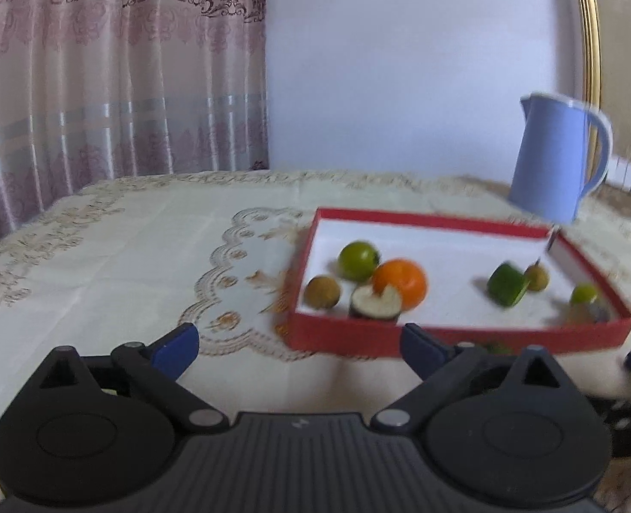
Measured from the camera, pixel column 276, row 301 is 0.259 meters away.
From the lens, pixel column 292, row 52 is about 1.085 meters away.
The scene depth at pixel column 77, row 73 is 0.542 meters.
In the comparison between pixel column 204, row 475 and pixel column 346, row 118, the closer to the camera is pixel column 204, row 475.
Measured from the camera, pixel column 466, row 148 is 1.035 meters away.
The distance of pixel column 466, row 148 from pixel column 292, row 52 is about 0.767 meters.
Looking through the camera, pixel column 339, row 107 is about 1.132 meters away.
Pixel column 339, row 107 lies at a distance from pixel column 346, row 118 of about 0.051 meters.
